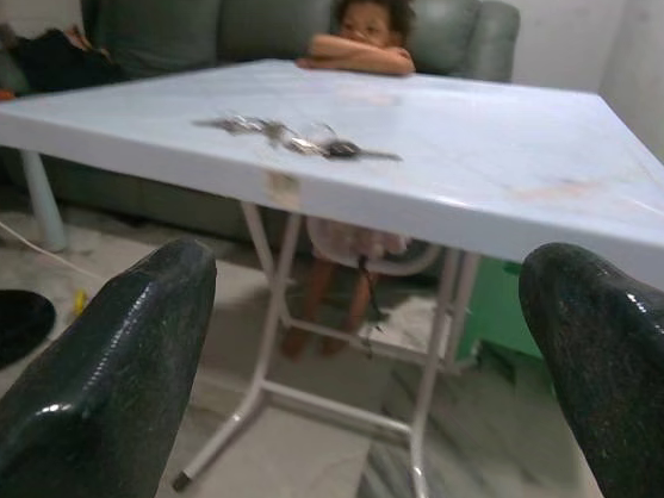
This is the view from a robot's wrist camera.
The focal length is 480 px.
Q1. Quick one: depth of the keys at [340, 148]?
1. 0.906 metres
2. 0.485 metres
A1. 2

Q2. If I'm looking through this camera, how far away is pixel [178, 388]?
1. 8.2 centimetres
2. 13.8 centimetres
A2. 1

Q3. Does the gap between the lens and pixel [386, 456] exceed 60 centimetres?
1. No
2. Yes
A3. 2

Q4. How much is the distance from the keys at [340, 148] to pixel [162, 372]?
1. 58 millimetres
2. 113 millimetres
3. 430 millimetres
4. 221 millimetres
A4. 3

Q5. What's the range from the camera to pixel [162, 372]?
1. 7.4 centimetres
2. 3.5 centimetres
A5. 1

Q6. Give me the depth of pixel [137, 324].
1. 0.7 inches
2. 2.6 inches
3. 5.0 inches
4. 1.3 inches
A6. 2

